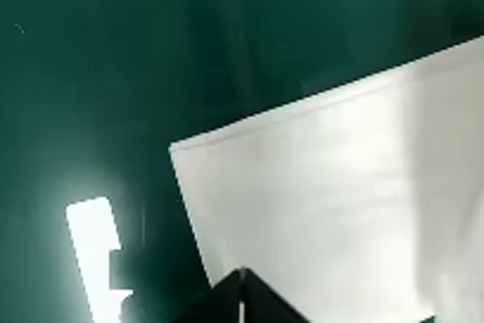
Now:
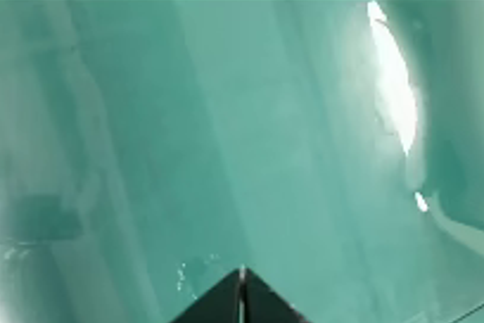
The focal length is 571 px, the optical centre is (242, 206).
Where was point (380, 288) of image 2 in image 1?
out of view
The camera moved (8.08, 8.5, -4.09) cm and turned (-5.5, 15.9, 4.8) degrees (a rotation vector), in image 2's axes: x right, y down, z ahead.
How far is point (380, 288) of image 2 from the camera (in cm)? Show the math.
In image 1: out of view, so can't triangulate
Estimated depth ~ 53.5 cm
